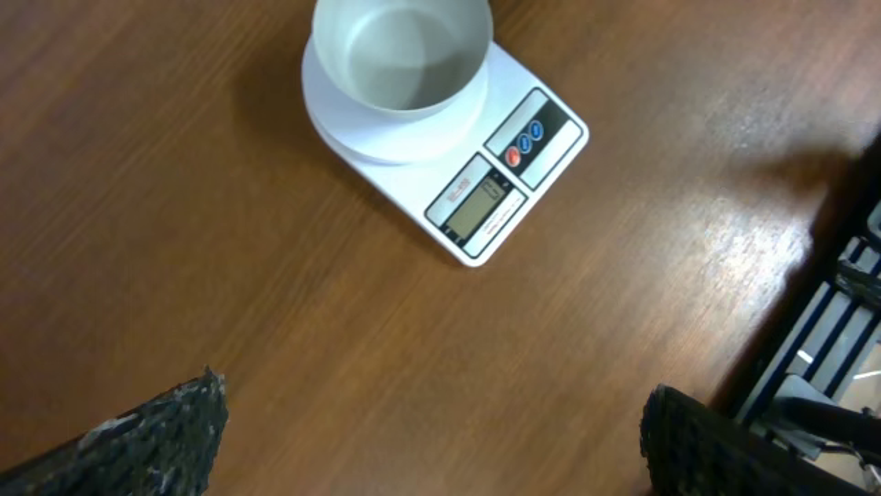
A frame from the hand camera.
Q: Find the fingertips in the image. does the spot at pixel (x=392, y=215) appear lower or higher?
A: higher
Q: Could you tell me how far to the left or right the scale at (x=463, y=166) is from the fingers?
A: 2 centimeters to the right
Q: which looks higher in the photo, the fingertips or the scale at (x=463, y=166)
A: the scale at (x=463, y=166)
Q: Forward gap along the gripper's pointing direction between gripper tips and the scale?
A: 28 centimeters
